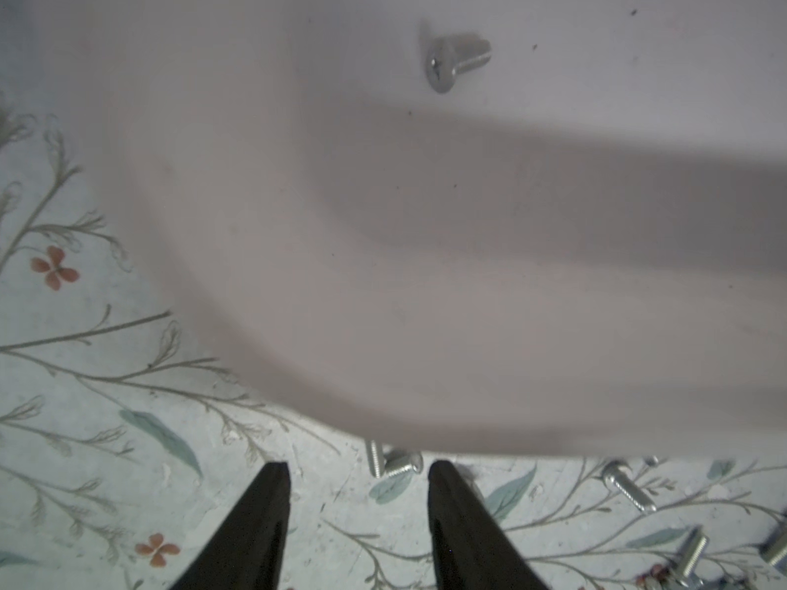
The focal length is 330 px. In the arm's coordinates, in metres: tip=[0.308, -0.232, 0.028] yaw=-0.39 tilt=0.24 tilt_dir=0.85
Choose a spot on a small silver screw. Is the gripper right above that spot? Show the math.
Small silver screw: pixel (375, 452)
Spot straight below the gripper: (362, 428)
Gap right in the image ≈ 0.005 m
Gap up in the image ≈ -0.009 m
Image right, in the arm's axes = (cos(yaw), sin(yaw)) = (cos(-0.39), sin(-0.39)) = (0.925, -0.380)
Image up, in the arm's axes = (-sin(yaw), cos(yaw)) = (0.380, 0.925)
Move = gap right × image right + gap up × image up = 0.005 × (0.925, -0.380) + (-0.009) × (0.380, 0.925) = (0.001, -0.010) m
Target = tip + move = (0.308, -0.232) + (0.001, -0.010) = (0.309, -0.242) m
Length of the move = √(0.001² + (-0.010)²) = 0.010 m
Lined up (within 0.02 m)? 0.010 < 0.02, so yes
